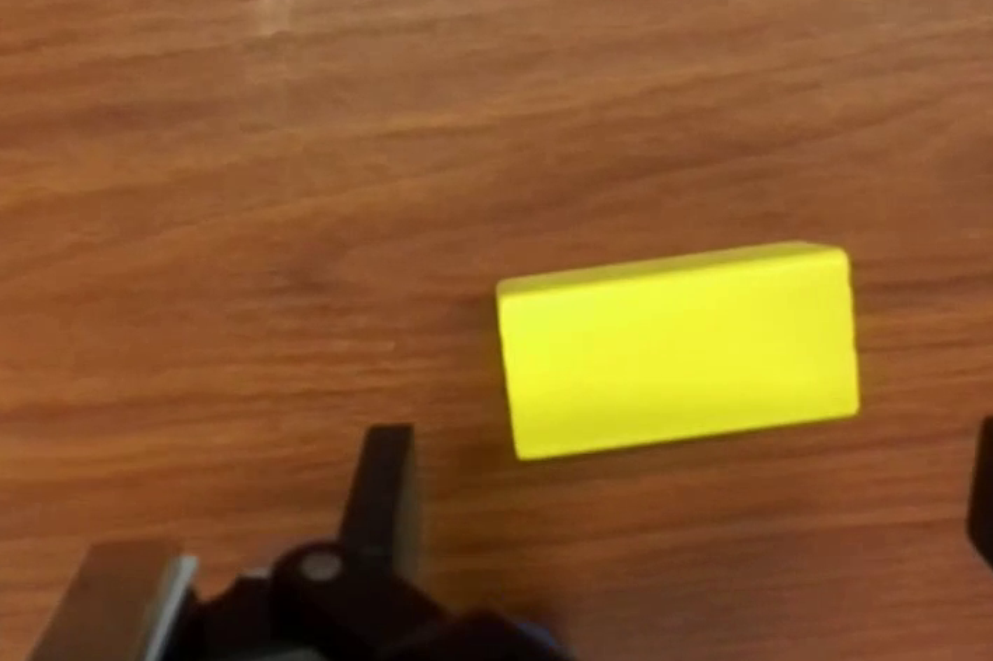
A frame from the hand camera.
(1) Do you know how wide the yellow block is? Don't use digits.
Solution: thirty-two millimetres
(2) Along whichever side is longest, how long is the yellow block? Don't use digits.
Solution: fifty-nine millimetres
